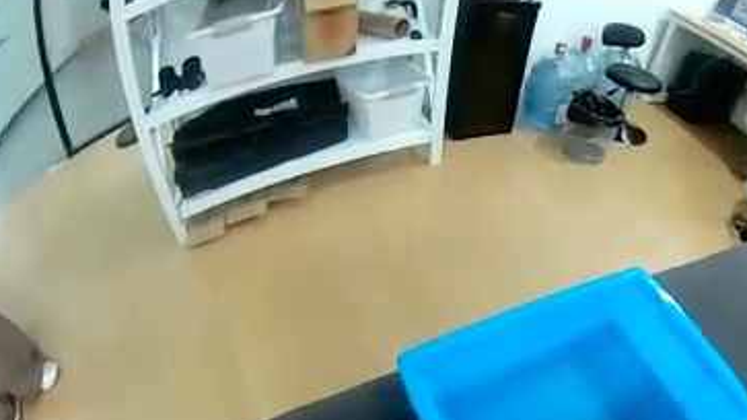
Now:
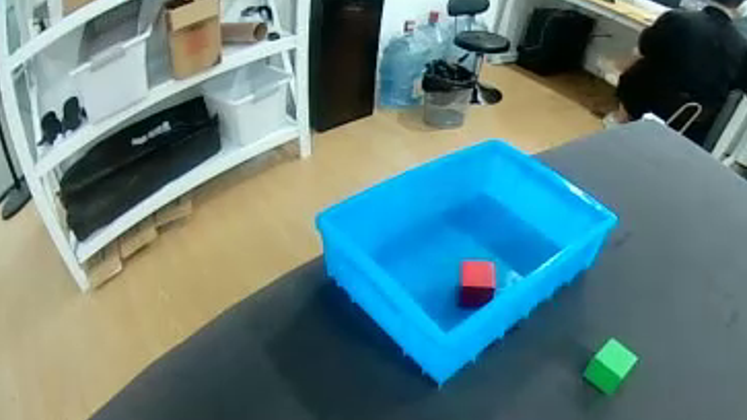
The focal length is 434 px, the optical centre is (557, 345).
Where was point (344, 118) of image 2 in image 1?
[481, 131]
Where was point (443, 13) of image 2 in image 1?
[597, 40]
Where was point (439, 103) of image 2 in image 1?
[581, 136]
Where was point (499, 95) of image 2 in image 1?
[643, 137]
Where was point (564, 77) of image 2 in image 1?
[711, 128]
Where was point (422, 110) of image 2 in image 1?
[563, 138]
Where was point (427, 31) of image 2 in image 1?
[578, 57]
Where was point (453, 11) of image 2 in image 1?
[608, 40]
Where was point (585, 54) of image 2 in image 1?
[734, 107]
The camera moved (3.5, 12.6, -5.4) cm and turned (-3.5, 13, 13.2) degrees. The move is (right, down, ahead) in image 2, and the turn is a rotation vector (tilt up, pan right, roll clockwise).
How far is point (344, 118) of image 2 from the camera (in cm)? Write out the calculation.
Same point in image 1: (481, 131)
Lens distortion: too large to triangulate
Depth ≈ 164.2 cm
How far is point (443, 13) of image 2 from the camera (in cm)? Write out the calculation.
Same point in image 1: (597, 40)
Lens distortion: too large to triangulate
Depth ≈ 176.1 cm
